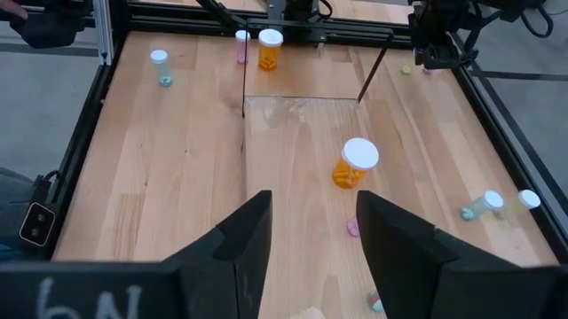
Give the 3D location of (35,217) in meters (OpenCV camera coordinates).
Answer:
(-0.289, 0.069, 0.332)

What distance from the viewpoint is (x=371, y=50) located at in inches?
26.32

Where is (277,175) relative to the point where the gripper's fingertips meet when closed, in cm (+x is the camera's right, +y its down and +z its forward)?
(-1.9, 0.5, 29.5)

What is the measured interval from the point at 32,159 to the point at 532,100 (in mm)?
2997

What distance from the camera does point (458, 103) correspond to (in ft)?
1.999

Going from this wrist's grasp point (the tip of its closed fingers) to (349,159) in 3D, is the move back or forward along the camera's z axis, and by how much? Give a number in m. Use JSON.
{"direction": "forward", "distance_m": 0.248}

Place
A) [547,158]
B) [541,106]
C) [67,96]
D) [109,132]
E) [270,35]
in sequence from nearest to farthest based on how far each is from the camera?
1. [109,132]
2. [270,35]
3. [67,96]
4. [547,158]
5. [541,106]

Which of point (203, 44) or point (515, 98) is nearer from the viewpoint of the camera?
point (203, 44)

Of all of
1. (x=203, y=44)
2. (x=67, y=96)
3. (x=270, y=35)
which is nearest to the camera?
(x=270, y=35)

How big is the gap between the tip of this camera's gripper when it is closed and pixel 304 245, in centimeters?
26.1

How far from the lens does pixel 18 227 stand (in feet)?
1.022

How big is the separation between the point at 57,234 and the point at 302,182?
32.5cm

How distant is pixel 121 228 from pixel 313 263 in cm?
25.6

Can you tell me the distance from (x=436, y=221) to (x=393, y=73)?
13.44 inches

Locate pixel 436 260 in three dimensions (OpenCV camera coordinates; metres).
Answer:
(0.032, 0.022, 0.061)

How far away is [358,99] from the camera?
0.508 metres

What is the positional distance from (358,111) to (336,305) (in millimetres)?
309

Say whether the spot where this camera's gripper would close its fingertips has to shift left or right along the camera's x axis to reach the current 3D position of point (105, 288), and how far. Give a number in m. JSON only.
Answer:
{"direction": "left", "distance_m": 0.032}

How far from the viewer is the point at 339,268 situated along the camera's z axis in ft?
1.130

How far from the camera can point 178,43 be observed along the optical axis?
0.593 metres

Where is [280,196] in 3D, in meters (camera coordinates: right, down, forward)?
(-0.004, 0.051, 0.386)

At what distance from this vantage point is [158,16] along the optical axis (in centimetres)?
61.8

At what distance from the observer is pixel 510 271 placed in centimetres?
4.4

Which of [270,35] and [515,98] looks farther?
[515,98]

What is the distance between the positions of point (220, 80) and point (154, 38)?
180mm

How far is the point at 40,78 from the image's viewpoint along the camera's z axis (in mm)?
1470

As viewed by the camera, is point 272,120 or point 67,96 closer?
point 272,120
